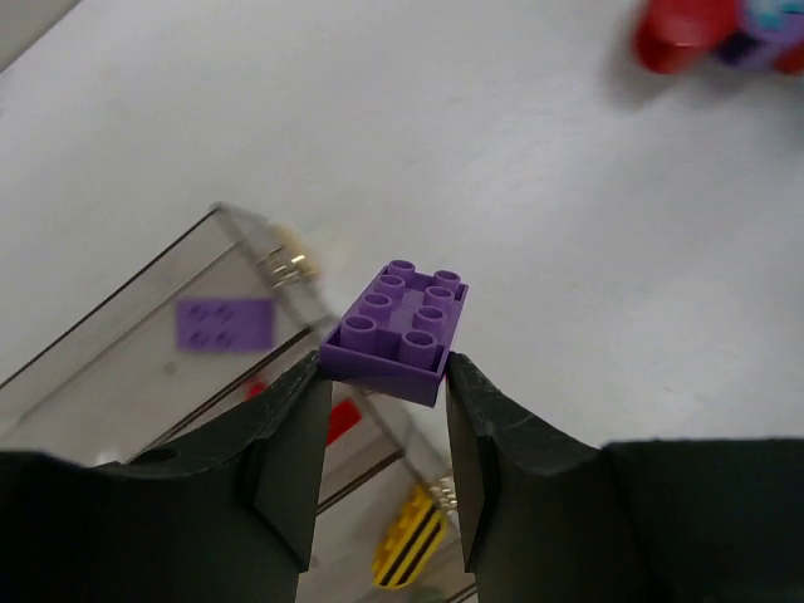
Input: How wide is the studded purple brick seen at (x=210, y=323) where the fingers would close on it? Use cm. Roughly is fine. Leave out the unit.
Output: 3
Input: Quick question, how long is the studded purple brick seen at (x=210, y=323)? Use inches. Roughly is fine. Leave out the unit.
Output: 2
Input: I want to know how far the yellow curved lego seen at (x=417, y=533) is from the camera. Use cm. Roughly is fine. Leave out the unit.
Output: 28
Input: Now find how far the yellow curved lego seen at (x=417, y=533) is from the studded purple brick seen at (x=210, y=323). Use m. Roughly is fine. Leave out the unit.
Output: 0.17
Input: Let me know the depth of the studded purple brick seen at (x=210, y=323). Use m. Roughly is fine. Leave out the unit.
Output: 0.29
